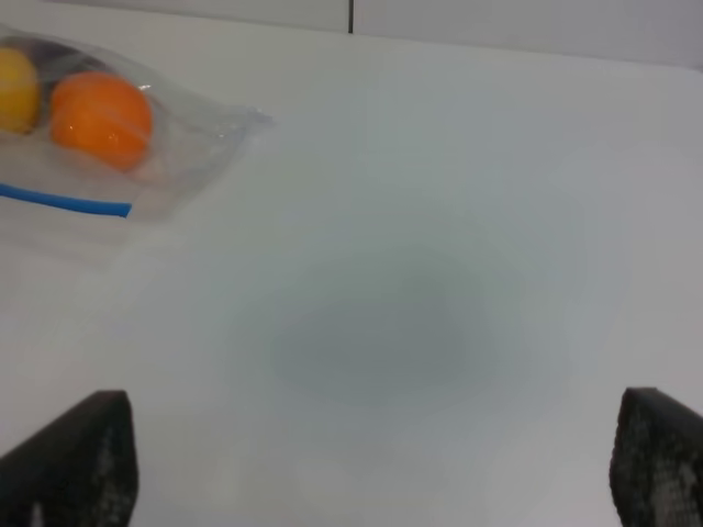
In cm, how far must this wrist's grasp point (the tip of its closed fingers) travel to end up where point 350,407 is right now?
30.0

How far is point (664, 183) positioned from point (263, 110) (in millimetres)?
348

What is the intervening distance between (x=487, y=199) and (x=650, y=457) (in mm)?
444

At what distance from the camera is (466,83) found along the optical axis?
2.099 feet

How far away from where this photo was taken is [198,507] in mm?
372

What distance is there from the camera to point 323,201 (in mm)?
529

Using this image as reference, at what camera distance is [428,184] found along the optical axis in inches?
21.51

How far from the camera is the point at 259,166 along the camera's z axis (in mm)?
552

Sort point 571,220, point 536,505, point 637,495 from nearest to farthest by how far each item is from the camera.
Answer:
point 637,495 < point 536,505 < point 571,220

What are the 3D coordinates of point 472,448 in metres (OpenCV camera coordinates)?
(0.071, 0.110, 0.400)

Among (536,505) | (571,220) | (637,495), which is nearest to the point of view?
(637,495)

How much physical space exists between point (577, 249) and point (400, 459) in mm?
220

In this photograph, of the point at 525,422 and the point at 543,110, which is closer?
the point at 525,422

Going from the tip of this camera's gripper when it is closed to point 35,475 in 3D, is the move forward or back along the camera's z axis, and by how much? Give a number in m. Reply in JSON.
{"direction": "back", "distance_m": 0.032}

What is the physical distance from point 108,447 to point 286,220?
40.9cm

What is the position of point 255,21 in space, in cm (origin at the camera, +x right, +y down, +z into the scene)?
(-10.1, -25.0, 69.3)

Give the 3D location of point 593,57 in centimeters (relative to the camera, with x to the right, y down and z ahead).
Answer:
(24.0, -20.8, 67.7)

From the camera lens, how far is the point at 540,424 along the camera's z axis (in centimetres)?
41.2

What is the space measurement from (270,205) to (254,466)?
212mm

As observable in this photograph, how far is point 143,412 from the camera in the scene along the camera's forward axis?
40.8cm

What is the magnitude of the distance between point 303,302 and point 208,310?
0.07 meters

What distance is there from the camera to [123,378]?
0.42 metres

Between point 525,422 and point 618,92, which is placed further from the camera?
point 618,92

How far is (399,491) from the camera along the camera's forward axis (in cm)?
38.2

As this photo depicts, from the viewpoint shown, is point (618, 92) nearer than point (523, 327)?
No

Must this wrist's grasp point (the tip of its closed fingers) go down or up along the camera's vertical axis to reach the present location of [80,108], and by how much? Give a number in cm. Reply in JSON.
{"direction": "up", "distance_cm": 14.3}

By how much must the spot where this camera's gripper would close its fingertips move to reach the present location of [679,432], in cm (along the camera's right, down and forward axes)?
(4.6, -0.5, -2.1)
